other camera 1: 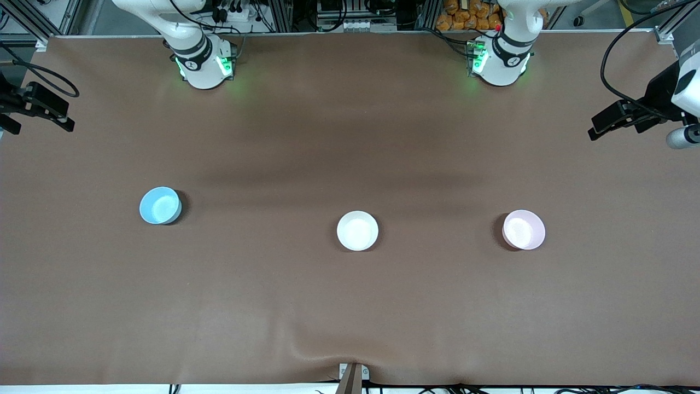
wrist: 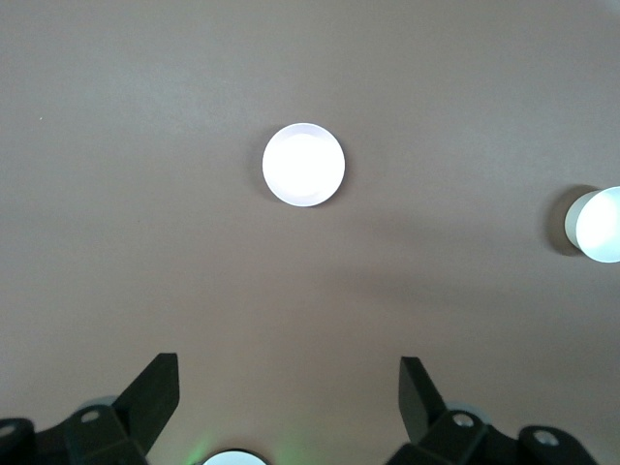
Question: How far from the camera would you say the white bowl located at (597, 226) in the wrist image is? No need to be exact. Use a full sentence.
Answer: Relative to the camera, the white bowl located at (597, 226) in the wrist image sits at a depth of 22 inches.

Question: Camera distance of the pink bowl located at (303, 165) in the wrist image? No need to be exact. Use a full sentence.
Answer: The pink bowl located at (303, 165) in the wrist image appears at a camera distance of 23 inches.

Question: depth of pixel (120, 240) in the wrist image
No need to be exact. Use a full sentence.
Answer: The distance from the camera to pixel (120, 240) in the wrist image is 24 inches.

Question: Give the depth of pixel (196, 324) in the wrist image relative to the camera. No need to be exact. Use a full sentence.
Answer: From the lens, pixel (196, 324) in the wrist image is about 25 inches away.

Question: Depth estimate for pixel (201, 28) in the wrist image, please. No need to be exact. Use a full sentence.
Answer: Pixel (201, 28) in the wrist image is at a depth of 22 inches.

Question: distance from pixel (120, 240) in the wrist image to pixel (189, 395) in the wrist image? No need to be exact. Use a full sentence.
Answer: The estimated distance from pixel (189, 395) in the wrist image to pixel (120, 240) in the wrist image is 12 inches.

